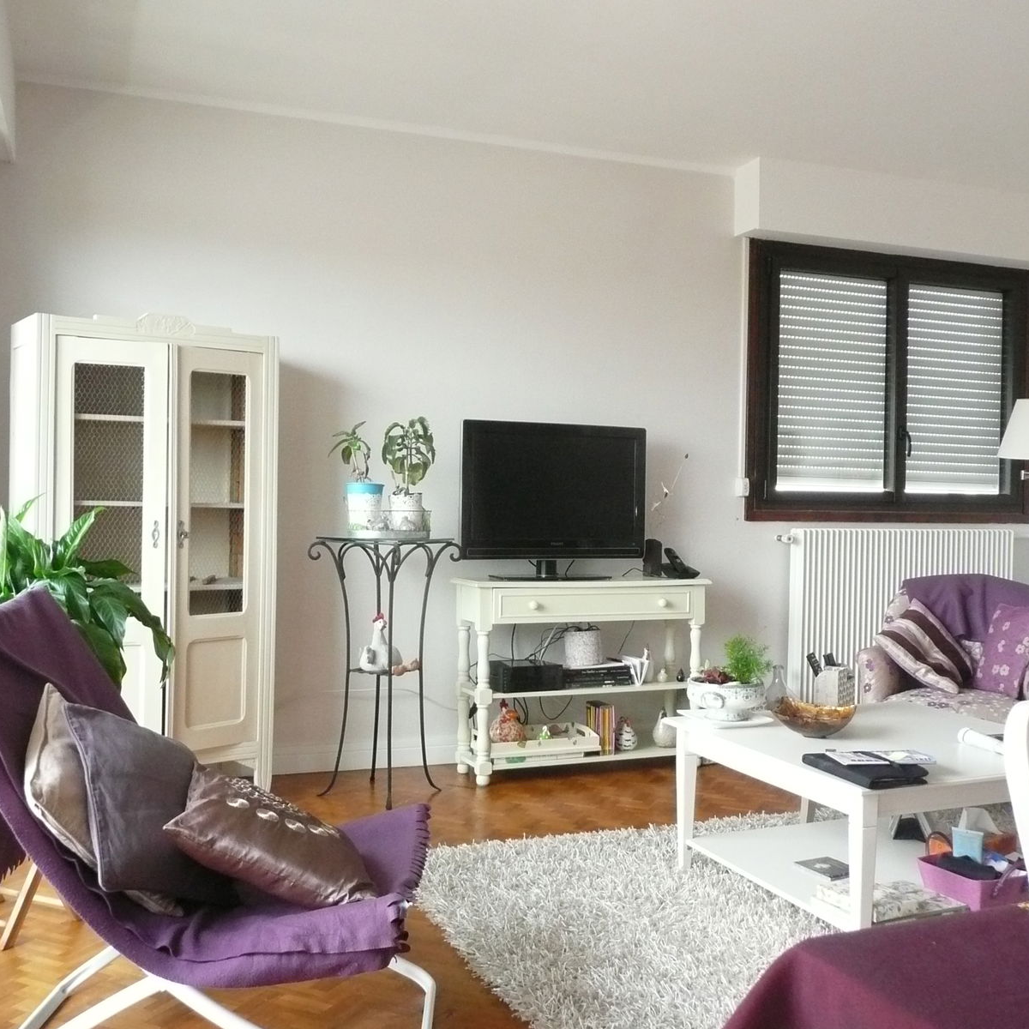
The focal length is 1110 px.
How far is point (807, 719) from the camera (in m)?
3.04
